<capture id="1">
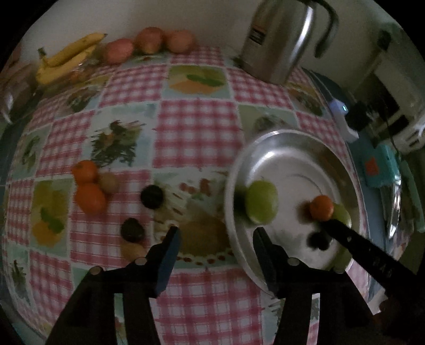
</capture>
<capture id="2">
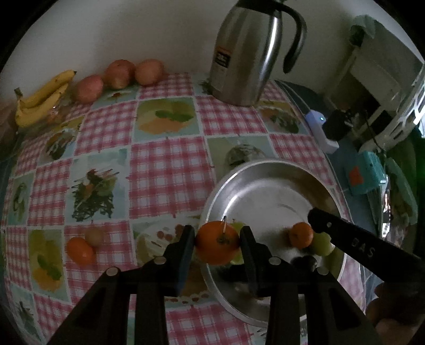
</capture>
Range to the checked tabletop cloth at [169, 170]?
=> approximately 231 millimetres
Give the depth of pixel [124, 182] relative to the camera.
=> approximately 211 millimetres
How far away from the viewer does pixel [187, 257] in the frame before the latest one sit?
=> approximately 170 millimetres
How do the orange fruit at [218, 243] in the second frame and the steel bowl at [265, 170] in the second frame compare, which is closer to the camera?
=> the orange fruit
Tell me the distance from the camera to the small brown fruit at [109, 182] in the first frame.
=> approximately 162 millimetres
